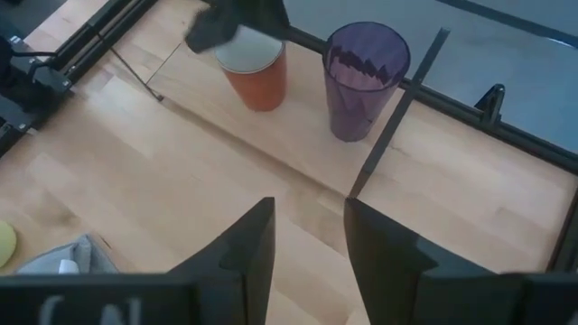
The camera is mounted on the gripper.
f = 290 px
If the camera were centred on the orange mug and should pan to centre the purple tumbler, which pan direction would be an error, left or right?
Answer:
Left.
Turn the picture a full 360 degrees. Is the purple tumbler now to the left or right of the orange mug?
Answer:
Right.
